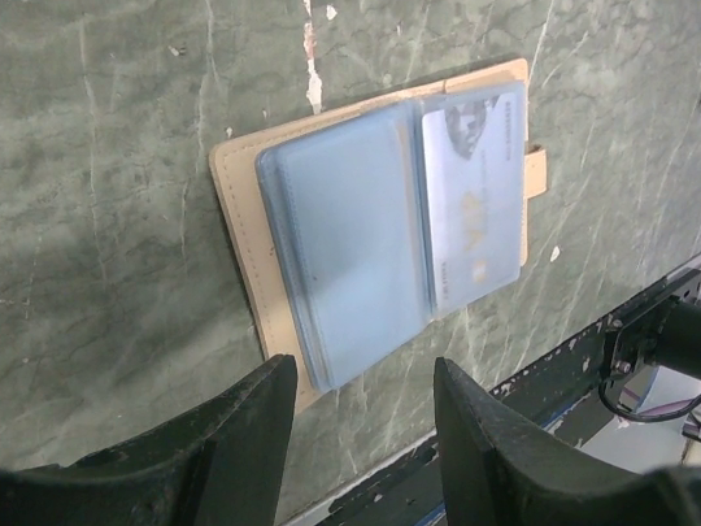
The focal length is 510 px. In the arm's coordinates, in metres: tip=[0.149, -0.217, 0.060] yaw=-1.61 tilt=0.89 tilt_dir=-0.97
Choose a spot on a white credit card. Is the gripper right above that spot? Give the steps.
White credit card: at (473, 137)
Spot straight below the gripper: (297, 324)
Error right in the picture ≈ 0.088 m
Error up in the picture ≈ 0.059 m
Picture right, in the arm's axes = (cos(yaw), sin(yaw)) = (cos(-1.61), sin(-1.61)) = (-0.039, -0.999)
Picture up, in the arm's axes = (-sin(yaw), cos(yaw)) = (0.999, -0.039)
Move = error right × picture right + error up × picture up = 0.088 × (-0.039, -0.999) + 0.059 × (0.999, -0.039) = (0.056, -0.090) m
Goal = tip + move = (0.149, -0.217) + (0.056, -0.090) = (0.205, -0.307) m
Distance to move = √(0.056² + (-0.090)²) = 0.106 m
Lined up (within 0.02 m)? 0.106 ≥ 0.02, so no
